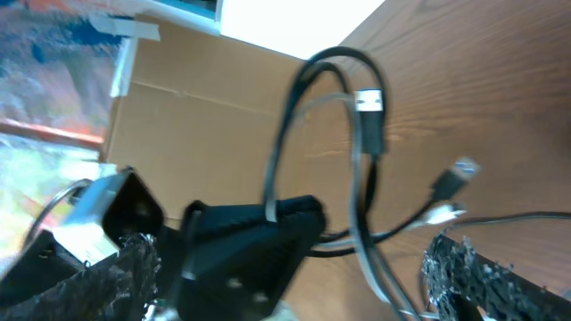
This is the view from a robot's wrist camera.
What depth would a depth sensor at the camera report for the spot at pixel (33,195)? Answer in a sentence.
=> The depth is 777 mm.
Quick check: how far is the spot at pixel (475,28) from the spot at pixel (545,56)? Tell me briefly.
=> 120 mm
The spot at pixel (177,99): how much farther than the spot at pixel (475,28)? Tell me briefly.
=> Approximately 495 mm.
